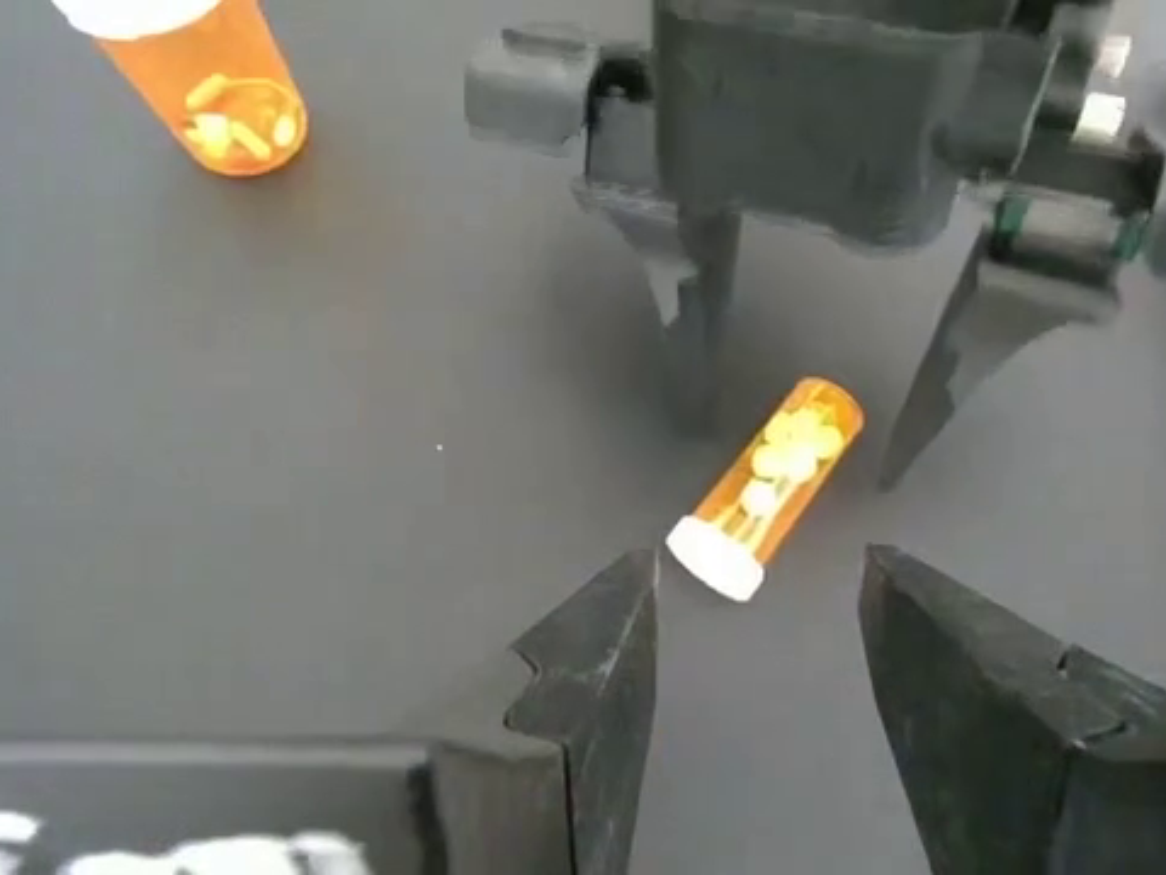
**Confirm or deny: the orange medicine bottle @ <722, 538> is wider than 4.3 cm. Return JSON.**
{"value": false}

